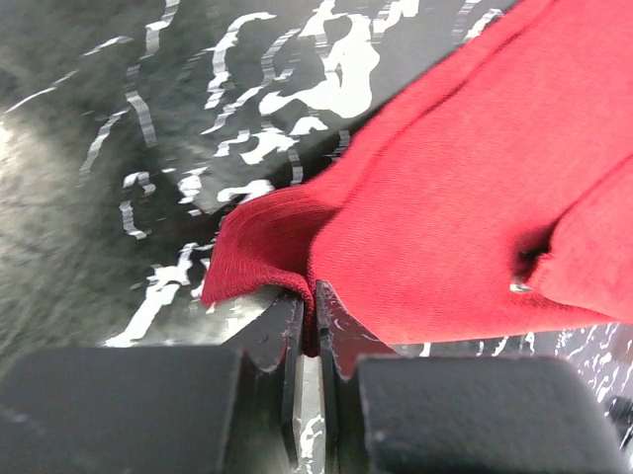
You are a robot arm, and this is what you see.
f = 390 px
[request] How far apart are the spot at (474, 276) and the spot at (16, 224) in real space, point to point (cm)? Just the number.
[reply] 22.4
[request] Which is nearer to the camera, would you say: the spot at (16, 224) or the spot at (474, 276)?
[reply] spot at (16, 224)
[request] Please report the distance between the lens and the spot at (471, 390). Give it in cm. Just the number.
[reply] 3.4
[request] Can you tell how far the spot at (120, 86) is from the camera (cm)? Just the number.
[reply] 12.2
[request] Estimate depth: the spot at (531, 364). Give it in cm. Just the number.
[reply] 3.4
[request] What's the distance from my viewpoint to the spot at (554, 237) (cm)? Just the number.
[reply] 26.0
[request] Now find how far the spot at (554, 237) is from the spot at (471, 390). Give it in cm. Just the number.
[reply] 27.0
